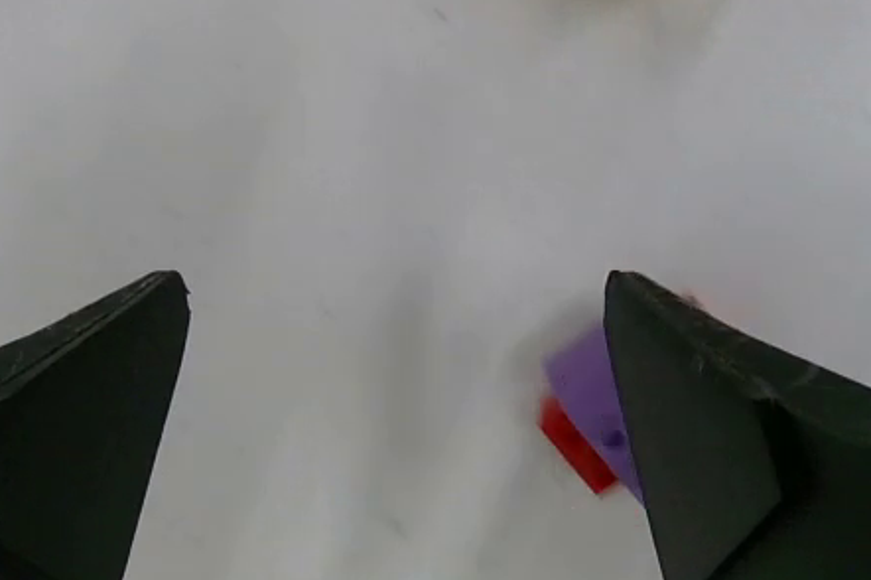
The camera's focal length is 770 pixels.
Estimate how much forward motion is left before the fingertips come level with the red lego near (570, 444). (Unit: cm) 1.9 cm
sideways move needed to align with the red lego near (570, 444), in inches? right 2.2 in
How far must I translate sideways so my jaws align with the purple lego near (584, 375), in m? right 0.058 m
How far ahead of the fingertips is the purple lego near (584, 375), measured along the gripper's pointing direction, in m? 0.030 m
